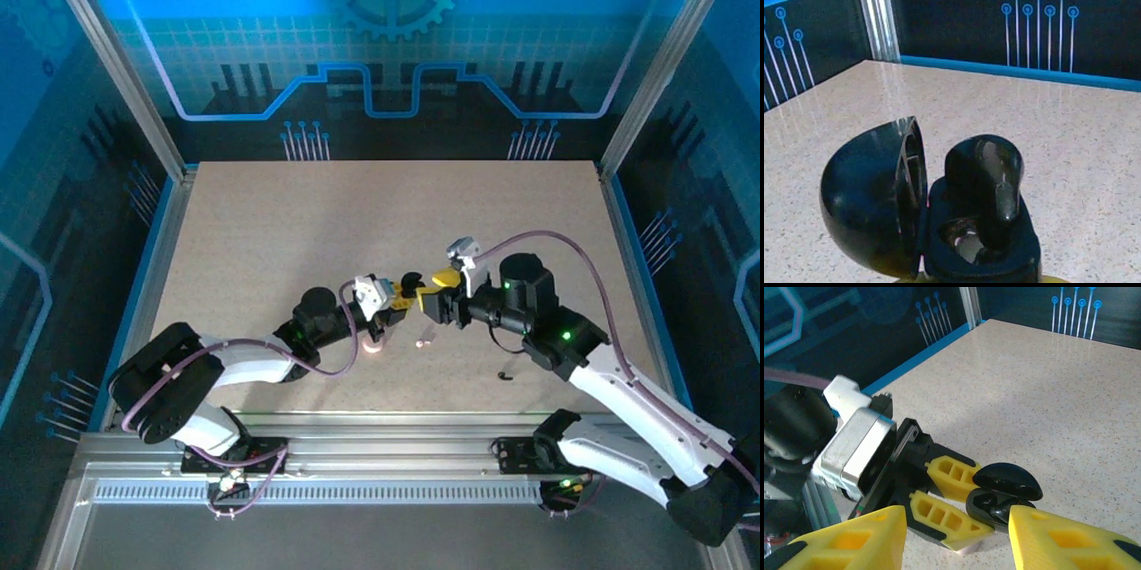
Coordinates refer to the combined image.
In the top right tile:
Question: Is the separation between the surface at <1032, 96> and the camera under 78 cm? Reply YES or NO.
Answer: YES.

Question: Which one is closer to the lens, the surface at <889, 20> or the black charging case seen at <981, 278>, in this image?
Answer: The black charging case seen at <981, 278>.

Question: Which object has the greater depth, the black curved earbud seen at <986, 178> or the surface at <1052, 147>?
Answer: The surface at <1052, 147>.

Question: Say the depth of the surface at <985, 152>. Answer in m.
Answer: Approximately 0.079 m.

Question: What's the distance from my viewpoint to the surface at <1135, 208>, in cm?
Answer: Approximately 37.2 cm.

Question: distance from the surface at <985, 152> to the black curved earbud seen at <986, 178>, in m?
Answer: Approximately 0.005 m.

